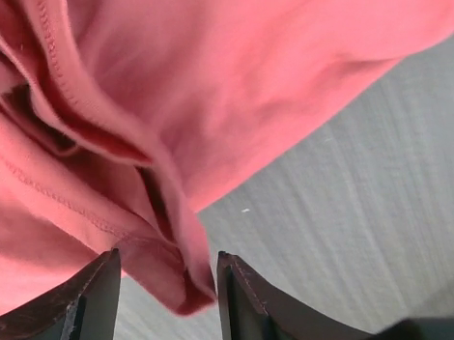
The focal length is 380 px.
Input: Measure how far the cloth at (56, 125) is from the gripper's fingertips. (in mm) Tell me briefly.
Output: 66 mm.
